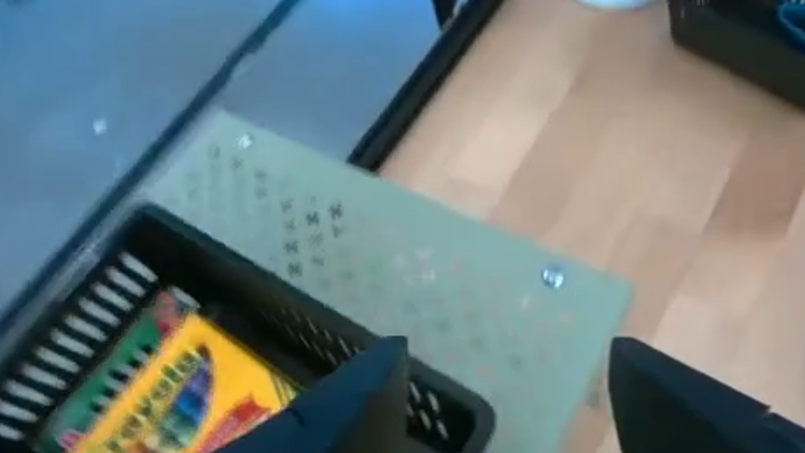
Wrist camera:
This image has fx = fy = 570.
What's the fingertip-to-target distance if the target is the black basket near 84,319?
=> 17.3 centimeters
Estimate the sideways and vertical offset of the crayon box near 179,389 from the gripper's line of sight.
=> left 11.1 centimeters; down 5.8 centimeters
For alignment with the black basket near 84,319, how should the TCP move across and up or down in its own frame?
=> left 14.5 centimeters; down 3.3 centimeters
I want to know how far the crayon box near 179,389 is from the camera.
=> 20.6 centimeters
